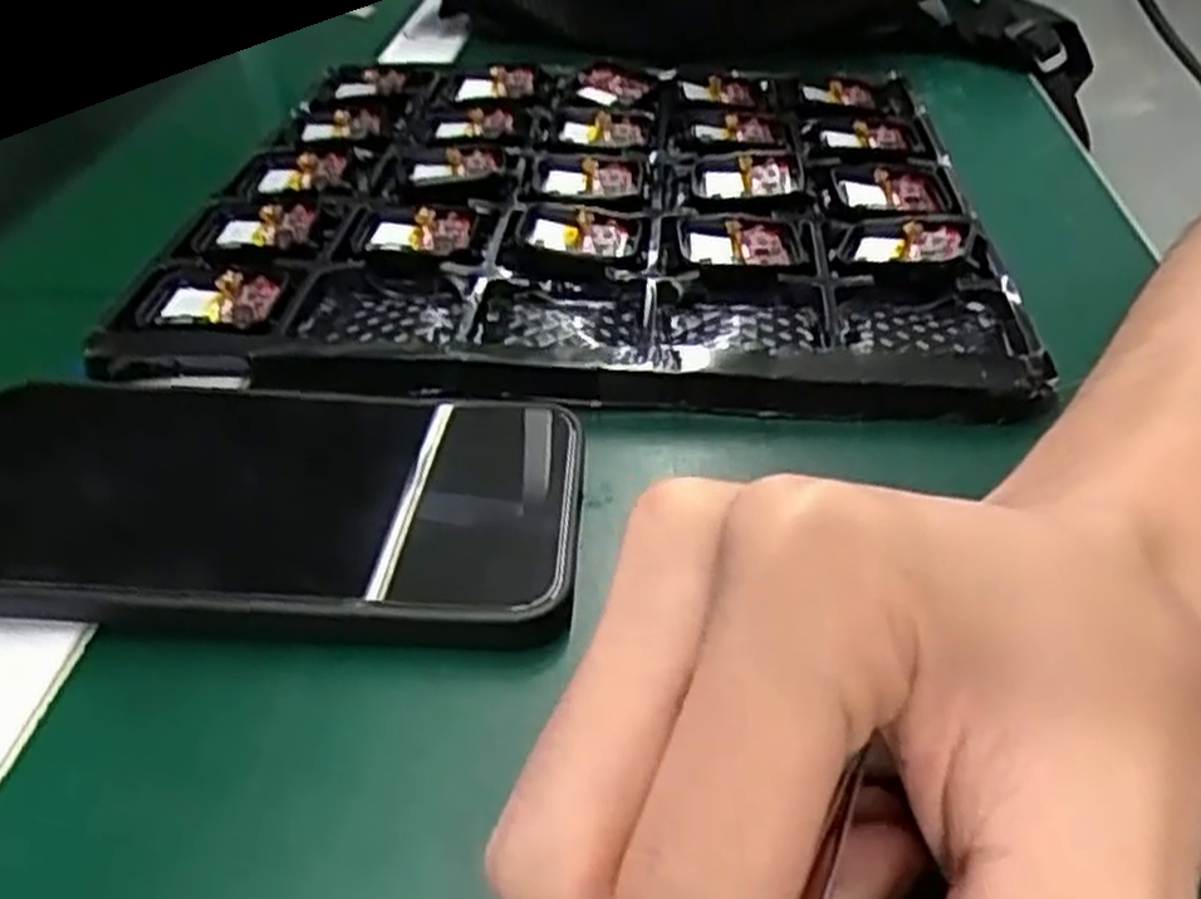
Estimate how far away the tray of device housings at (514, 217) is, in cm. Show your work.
Endpoints: (92, 333), (1057, 380)
Real size ~ 37.7 cm
Apparent size = sqrt((1057 - 92)**2 + (380 - 333)**2) = 966 px
Focal length ~ 1010 px
Depth = focal length * real size / apparent size = 1010 * 37.7 / 966 = 39.4 cm
